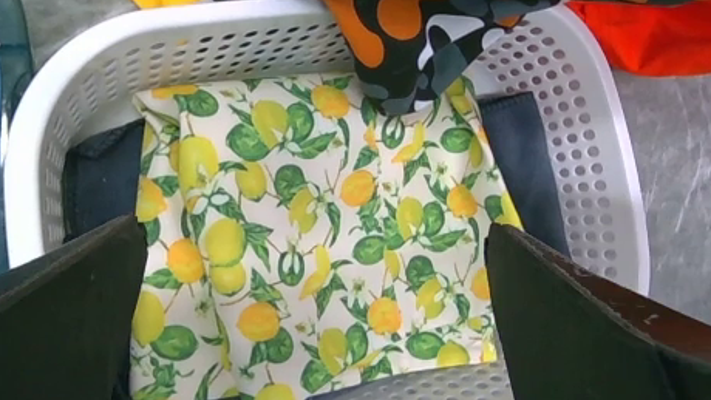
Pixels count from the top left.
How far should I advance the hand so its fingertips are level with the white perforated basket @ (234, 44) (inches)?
It's 6.2 inches.
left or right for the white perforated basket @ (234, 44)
It's left for the white perforated basket @ (234, 44).
